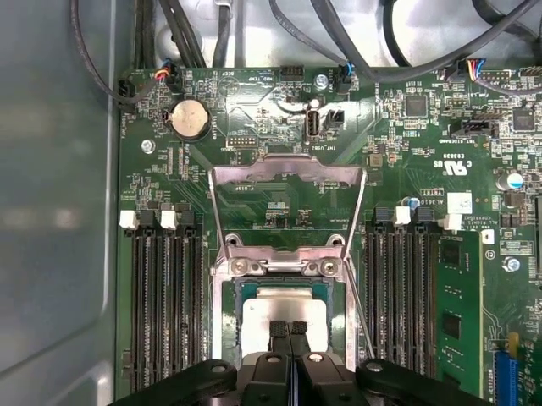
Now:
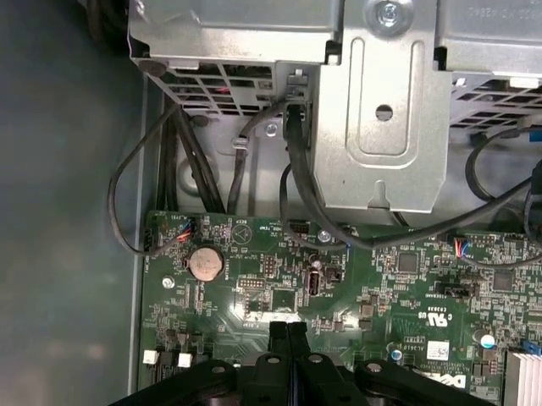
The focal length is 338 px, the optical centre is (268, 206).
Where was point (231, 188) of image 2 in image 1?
[216, 47]
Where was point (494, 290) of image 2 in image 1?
[516, 131]
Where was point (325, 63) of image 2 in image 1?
out of view
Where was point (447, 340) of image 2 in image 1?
[469, 190]
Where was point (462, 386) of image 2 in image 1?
[491, 242]
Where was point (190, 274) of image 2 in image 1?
[172, 134]
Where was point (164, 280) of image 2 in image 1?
[144, 143]
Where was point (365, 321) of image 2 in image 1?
[374, 173]
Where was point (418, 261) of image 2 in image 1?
[428, 104]
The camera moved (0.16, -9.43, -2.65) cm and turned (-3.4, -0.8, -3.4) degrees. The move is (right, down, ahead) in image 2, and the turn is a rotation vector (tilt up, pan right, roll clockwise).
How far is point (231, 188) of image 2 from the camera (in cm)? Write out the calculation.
Same point in image 1: (216, 47)
Lens distortion: small
Corrected for the turn = (216, 47) rotated by (3.4, 0.8, 3.4) degrees = (230, 19)
Disparity in y = 19 - 188 = -169 px
Pixels from centre = 19 - 206 = -187 px
Depth = (focal length × move down - pixels from centre × move ahead) / disparity = (338 × (-9.43) - (-187) × (-2.65)) / (-169) = (-3187.34 - 495.55) / (-169) = -3682.89 / (-169) = 21.8 cm
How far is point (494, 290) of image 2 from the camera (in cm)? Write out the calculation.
Same point in image 1: (516, 131)
Lens distortion: small
Corrected for the turn = (516, 131) rotated by (3.4, 0.8, 3.4) degrees = (532, 124)
Disparity in y = 124 - 290 = -166 px
Pixels from centre = 124 - 206 = -82 px
Depth = (focal length × move down - pixels from centre × move ahead) / disparity = (338 × (-9.43) - (-82) × (-2.65)) / (-166) = (-3187.34 - 217.3) / (-166) = -3404.64 / (-166) = 20.5 cm
